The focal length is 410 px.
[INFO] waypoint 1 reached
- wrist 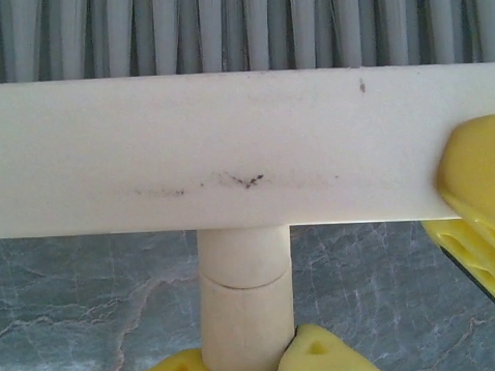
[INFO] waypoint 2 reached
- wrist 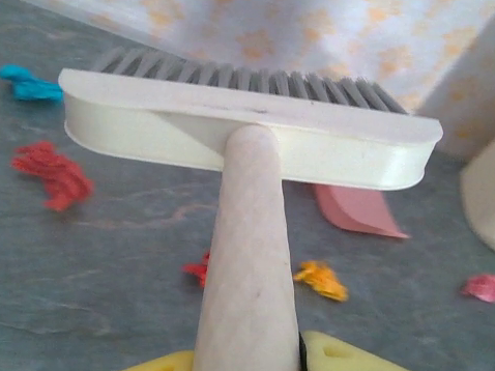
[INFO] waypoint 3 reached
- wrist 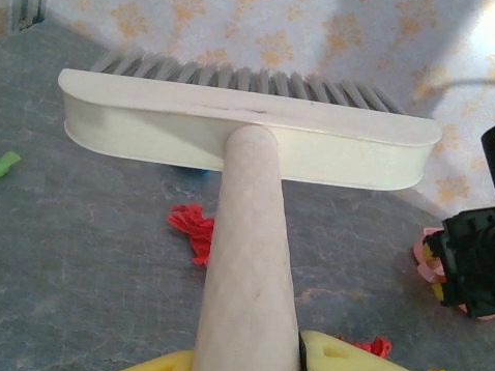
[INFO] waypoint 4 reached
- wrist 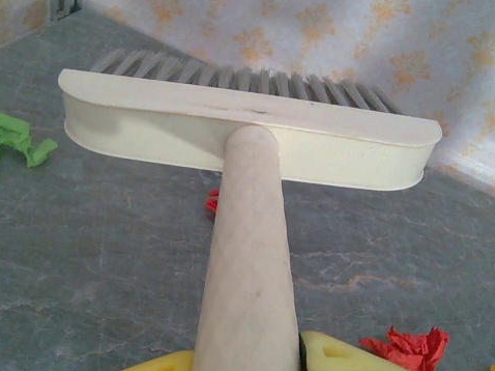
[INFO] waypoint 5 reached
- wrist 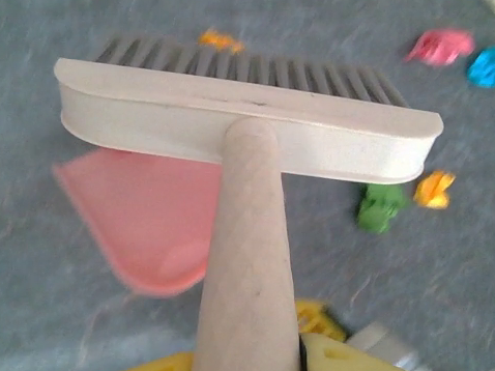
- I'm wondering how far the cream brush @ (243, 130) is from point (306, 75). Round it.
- approx. 6cm
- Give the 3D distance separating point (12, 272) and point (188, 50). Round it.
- approx. 22cm
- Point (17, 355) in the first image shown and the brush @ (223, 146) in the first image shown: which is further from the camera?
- point (17, 355) in the first image shown
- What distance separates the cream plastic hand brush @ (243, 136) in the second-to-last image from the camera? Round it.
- approx. 15cm
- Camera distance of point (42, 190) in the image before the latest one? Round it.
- approx. 34cm
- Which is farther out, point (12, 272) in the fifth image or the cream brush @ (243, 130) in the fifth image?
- point (12, 272) in the fifth image
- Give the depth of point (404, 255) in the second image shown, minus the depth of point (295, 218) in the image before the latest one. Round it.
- 10cm
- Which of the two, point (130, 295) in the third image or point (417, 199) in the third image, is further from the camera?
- point (417, 199) in the third image
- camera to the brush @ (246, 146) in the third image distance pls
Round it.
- approx. 14cm
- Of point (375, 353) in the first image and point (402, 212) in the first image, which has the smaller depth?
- point (402, 212) in the first image
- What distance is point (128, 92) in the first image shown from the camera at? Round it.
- approx. 7cm
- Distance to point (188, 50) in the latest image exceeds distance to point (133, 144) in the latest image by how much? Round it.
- approx. 3cm
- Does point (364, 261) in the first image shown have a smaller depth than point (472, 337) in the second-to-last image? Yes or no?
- yes
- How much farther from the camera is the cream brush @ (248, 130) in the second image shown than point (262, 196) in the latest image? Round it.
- 3cm
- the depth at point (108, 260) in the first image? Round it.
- approx. 16cm
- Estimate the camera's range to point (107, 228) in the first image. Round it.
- approx. 7cm
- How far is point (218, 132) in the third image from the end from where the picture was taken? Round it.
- approx. 15cm
